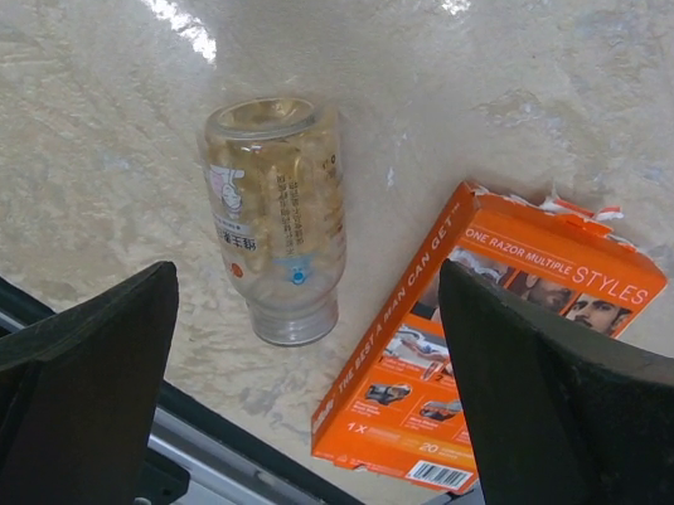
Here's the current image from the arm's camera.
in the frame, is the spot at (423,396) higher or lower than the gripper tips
The spot at (423,396) is lower in the frame.

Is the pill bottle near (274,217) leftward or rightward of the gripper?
To bring the tool in line with the pill bottle near (274,217), nudge it left.

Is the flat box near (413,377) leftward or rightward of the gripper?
To bring the tool in line with the flat box near (413,377), nudge it right.

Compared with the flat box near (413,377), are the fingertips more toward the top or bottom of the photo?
The fingertips are nearer the top of the photo than the flat box near (413,377).

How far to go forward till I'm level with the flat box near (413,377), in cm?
For the fingertips to be even with the flat box near (413,377), the arm must advance 1.1 cm.

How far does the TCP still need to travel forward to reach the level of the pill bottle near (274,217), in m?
Ignoring sideways offset, the pill bottle near (274,217) is ahead of the fingertips along the gripper's pointing direction by 0.025 m.

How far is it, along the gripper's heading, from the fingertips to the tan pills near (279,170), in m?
The fingertips would draw even with the tan pills near (279,170) after a forward move of 0.033 m.

